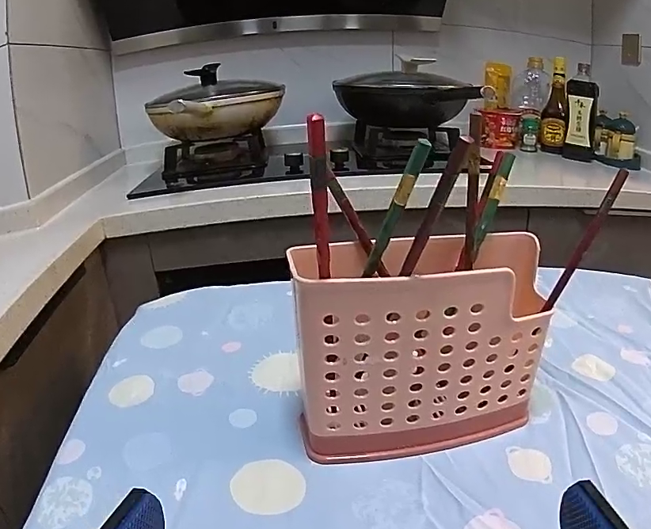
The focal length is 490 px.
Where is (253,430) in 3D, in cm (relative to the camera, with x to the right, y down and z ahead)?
(-5.8, 12.9, 36.6)

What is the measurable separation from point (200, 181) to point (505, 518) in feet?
2.755

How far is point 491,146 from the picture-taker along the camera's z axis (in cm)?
124.3

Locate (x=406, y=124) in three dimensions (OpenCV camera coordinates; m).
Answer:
(0.174, -0.313, 1.043)

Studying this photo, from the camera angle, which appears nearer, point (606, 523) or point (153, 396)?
point (606, 523)

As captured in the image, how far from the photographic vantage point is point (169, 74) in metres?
1.249

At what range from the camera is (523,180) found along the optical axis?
2.934 ft

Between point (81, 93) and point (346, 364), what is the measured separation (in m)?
1.045

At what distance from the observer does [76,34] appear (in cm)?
95.9

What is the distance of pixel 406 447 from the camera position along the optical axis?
1.104 ft

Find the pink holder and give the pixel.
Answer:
[420, 370]

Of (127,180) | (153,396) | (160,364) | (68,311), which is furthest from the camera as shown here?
(127,180)

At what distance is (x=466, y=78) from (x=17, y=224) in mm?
1209

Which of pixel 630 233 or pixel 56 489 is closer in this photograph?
pixel 56 489

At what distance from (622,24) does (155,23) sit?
4.230 feet

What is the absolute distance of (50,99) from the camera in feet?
2.807

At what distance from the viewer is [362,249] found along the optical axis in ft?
1.110

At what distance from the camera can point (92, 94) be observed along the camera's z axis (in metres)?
1.084
